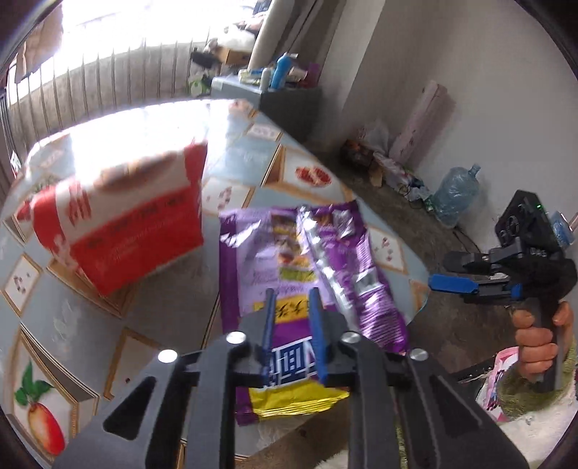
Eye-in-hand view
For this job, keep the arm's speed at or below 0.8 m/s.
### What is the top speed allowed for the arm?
0.8 m/s

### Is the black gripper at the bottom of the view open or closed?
It is partly open, with a gap between its two fingers.

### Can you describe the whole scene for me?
A table with a patterned covering holds a red and white package and a shiny purple and yellow package. A black gripper reaches in from the bottom, and on the right a person's hand holds another black device with blue tips. Behind the table there are a railing, a wall and some clutter on the floor, including a clear bluish bottle.

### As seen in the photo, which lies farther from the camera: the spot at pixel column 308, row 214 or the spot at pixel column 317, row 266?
the spot at pixel column 308, row 214

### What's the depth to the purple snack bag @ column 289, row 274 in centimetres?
19.4cm

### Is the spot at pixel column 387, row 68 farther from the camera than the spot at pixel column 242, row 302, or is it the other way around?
the spot at pixel column 387, row 68

